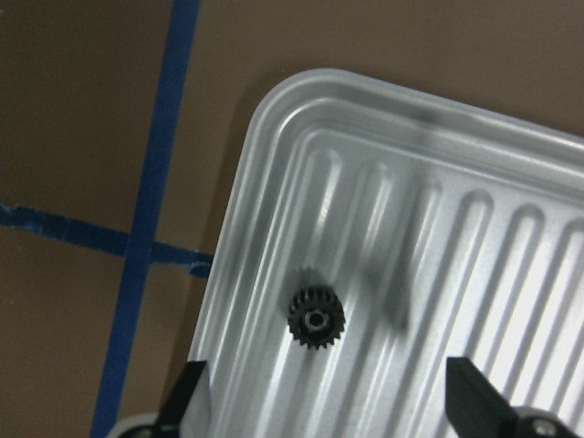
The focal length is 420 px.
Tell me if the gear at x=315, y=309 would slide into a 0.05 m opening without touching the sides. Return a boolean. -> True
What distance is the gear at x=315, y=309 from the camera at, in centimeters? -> Its depth is about 15.9 cm.
